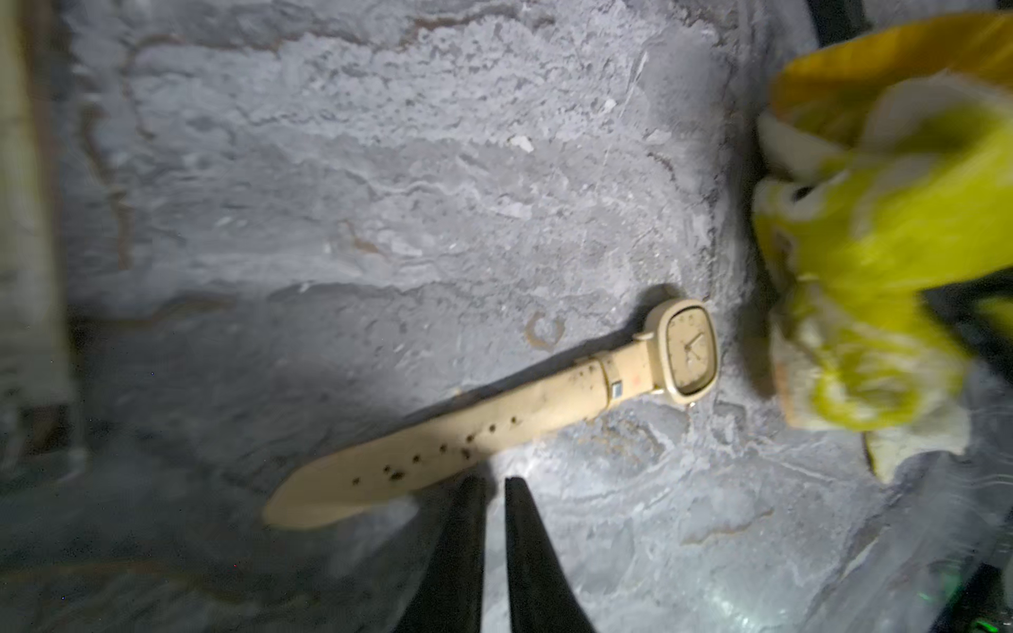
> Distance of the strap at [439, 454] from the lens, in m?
0.092 metres
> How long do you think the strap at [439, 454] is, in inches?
4.5 inches
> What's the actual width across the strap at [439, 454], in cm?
1.5 centimetres
